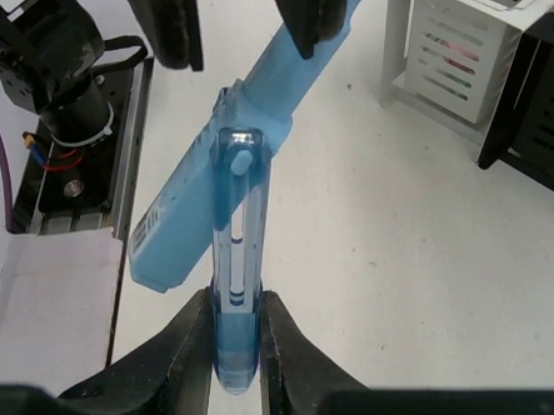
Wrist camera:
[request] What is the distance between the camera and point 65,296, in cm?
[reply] About 39.3 centimeters.
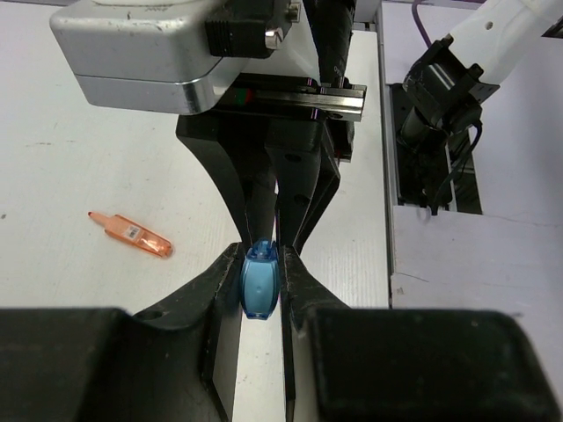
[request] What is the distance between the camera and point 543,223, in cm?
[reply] About 45.2 centimeters.
